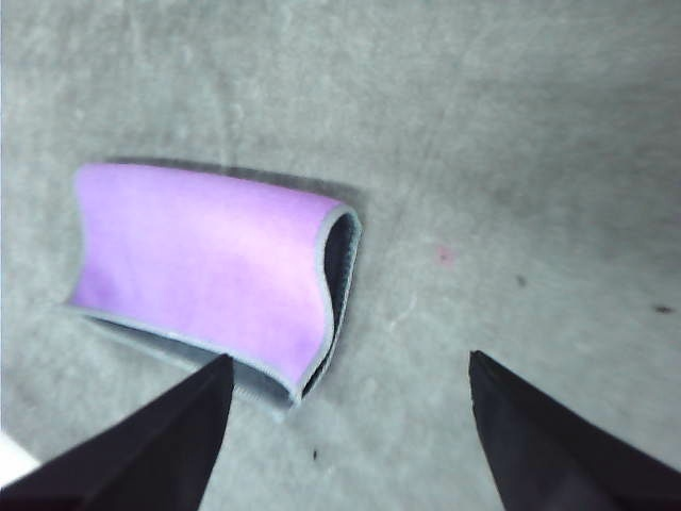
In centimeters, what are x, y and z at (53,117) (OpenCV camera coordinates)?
(-24.8, -11.4, 40.5)

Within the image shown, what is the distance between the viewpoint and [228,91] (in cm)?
30.4

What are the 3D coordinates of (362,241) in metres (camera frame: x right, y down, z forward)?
(0.007, -0.007, 0.256)

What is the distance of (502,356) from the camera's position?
0.217 m

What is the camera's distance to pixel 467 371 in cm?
22.5

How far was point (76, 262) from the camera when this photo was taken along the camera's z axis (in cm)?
38.9

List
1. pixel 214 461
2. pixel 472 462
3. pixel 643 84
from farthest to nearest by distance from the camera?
pixel 472 462 → pixel 643 84 → pixel 214 461

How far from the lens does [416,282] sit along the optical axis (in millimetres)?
239

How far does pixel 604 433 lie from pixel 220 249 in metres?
0.243

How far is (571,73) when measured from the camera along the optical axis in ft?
0.666

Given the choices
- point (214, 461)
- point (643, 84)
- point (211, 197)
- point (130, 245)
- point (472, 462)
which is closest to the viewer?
point (214, 461)

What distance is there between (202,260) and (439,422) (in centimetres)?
17.1

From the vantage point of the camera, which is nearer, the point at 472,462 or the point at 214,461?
the point at 214,461

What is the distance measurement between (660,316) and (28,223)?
0.473 m

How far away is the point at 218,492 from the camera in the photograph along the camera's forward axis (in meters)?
0.308

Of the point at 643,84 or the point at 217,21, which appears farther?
the point at 217,21

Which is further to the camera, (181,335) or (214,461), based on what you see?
(181,335)

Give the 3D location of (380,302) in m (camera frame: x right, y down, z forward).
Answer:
(0.016, 0.025, 0.250)

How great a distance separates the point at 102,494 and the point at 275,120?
245 mm

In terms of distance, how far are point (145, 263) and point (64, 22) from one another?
0.761ft

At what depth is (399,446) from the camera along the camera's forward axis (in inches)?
9.56

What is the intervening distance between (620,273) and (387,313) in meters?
0.106

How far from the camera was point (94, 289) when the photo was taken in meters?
0.353
